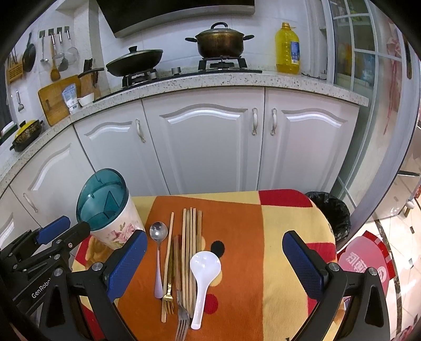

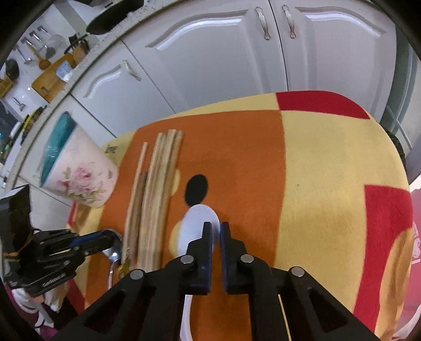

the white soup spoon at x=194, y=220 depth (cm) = 15.0
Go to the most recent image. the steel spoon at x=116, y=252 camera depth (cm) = 16.6
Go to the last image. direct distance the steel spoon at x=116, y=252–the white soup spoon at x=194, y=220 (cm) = 11.8
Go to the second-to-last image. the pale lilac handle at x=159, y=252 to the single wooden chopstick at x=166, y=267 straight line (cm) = 3.9
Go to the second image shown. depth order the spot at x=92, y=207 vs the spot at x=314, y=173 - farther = spot at x=92, y=207
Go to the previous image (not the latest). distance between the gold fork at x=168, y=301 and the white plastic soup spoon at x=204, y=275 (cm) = 8.0
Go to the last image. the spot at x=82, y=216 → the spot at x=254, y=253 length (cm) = 31.9
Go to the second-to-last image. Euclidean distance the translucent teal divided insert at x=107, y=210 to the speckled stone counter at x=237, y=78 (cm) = 49.9
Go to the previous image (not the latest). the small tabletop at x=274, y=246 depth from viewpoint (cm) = 27.7
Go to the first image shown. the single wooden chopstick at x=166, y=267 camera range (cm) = 26.3
